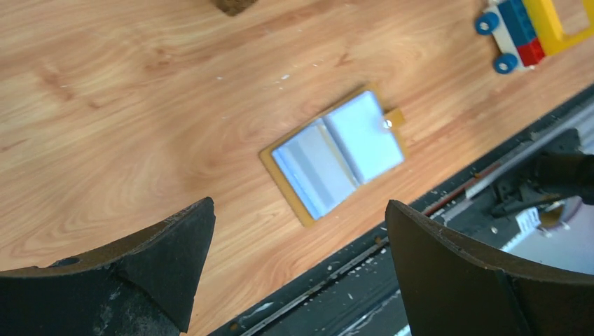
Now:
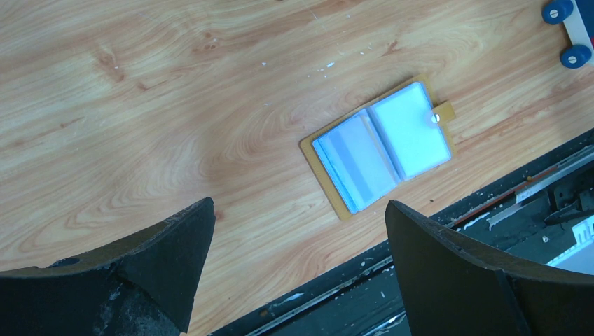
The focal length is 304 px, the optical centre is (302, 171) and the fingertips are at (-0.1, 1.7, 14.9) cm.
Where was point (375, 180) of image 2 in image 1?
[335, 186]
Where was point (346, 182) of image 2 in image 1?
[307, 189]
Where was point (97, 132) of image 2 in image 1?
[45, 154]
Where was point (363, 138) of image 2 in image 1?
[320, 146]
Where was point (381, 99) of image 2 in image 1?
[335, 107]
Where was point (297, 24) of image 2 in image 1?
[250, 39]
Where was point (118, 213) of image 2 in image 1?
[71, 237]
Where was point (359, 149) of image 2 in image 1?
[318, 156]
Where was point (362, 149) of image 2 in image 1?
[320, 156]
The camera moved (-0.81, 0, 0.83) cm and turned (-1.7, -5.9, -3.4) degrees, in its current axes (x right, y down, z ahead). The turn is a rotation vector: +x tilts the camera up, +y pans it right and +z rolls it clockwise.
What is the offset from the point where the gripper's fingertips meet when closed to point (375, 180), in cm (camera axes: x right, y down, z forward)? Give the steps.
In image 1: (335, 186)
Lens distortion: small
With the camera's turn undone = (335, 186) rotated by (1.7, 5.9, 3.4) degrees = (366, 180)
Disparity in x = 366 - 375 = -9 px, too small to triangulate
Depth by eye ≈ 33.5 cm
Right of the camera = (x - centre x) * depth / focal length = (375 - 302) * 33.5 / 304 = 8.0 cm
Down from the camera = (y - centre y) * depth / focal length = (180 - 171) * 33.5 / 304 = 1.0 cm
From the fingertips = (right, down, depth) - fingertips = (8.0, 1.0, 33.5) - (-0.1, 1.7, 14.9) = (8.1, -0.7, 18.6) cm
Between the fingers? no
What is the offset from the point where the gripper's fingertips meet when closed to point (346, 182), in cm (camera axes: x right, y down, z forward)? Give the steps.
In image 1: (307, 189)
Lens distortion: small
With the camera's turn undone = (307, 189) rotated by (1.7, 5.9, 3.4) degrees = (338, 181)
Disparity in x = 338 - 346 = -8 px, too small to triangulate
Depth by eye ≈ 32.8 cm
Right of the camera = (x - centre x) * depth / focal length = (346 - 302) * 32.8 / 304 = 4.7 cm
Down from the camera = (y - centre y) * depth / focal length = (182 - 171) * 32.8 / 304 = 1.2 cm
From the fingertips = (right, down, depth) - fingertips = (4.7, 1.2, 32.8) - (-0.1, 1.7, 14.9) = (4.8, -0.5, 17.9) cm
Between the fingers? no
